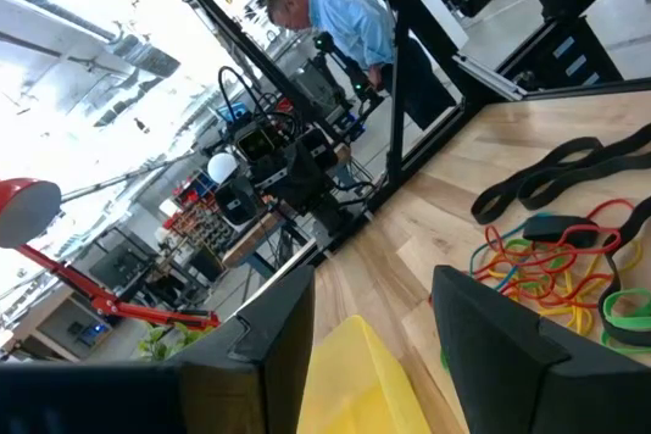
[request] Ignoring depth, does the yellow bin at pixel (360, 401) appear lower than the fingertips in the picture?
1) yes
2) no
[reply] 1
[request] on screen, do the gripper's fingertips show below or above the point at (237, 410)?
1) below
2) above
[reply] 2
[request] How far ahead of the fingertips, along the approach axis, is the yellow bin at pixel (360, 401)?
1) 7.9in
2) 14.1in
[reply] 1
